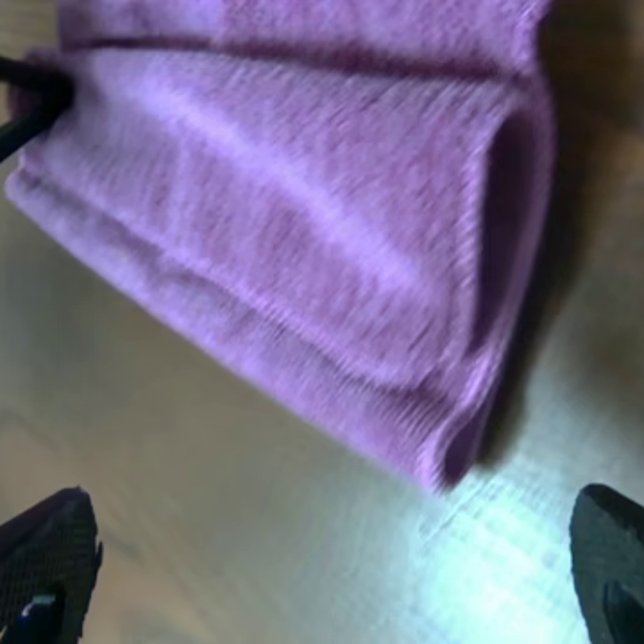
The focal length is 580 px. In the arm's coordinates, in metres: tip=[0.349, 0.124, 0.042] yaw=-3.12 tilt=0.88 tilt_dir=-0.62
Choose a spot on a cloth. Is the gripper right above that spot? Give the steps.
Cloth: at (288, 169)
Where the gripper would land: (490, 479)
Error right in the image ≈ -0.056 m
Error up in the image ≈ 0.081 m
Image right, in the arm's axes = (cos(yaw), sin(yaw)) = (cos(-3.12), sin(-3.12)) = (-1.000, -0.022)
Image up, in the arm's axes = (-sin(yaw), cos(yaw)) = (0.022, -1.000)
Move = error right × image right + error up × image up = -0.056 × (-1.000, -0.022) + 0.081 × (0.022, -1.000) = (0.058, -0.080) m
Goal = tip + move = (0.349, 0.124) + (0.058, -0.080) = (0.407, 0.044) m
Length of the move = √(0.058² + (-0.080)²) = 0.099 m
Lined up (within 0.02 m)? 0.099 ≥ 0.02, so no
